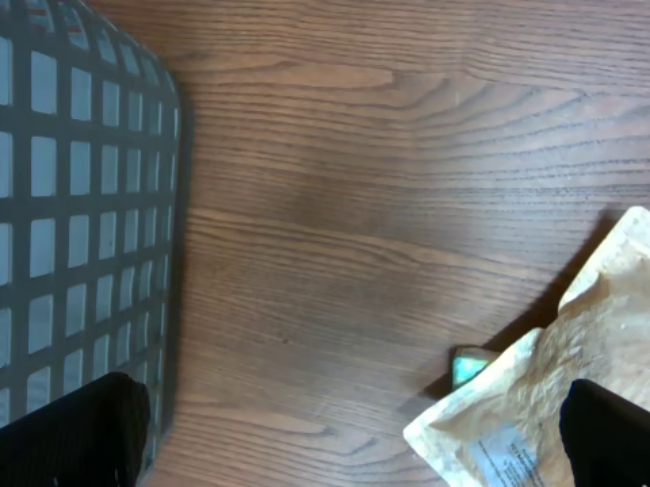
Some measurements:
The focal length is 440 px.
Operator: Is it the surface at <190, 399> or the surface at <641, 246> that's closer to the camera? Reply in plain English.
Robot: In the comparison between the surface at <190, 399> and the surface at <641, 246>, the closer to the camera is the surface at <641, 246>.
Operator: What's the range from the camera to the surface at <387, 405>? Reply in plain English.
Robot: By my estimate, the surface at <387, 405> is 13.7 in from the camera.
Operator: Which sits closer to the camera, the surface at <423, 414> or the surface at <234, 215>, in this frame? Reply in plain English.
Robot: Between the surface at <234, 215> and the surface at <423, 414>, the nearer to the camera turns out to be the surface at <423, 414>.
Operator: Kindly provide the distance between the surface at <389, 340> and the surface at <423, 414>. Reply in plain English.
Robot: The direct distance between the surface at <389, 340> and the surface at <423, 414> works out to 2.4 in.
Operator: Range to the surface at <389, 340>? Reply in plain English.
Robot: The camera sees the surface at <389, 340> at a depth of 13.4 in.
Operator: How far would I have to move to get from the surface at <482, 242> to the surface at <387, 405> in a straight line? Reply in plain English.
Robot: The surface at <387, 405> lies at a distance from the surface at <482, 242> of about 5.8 in.
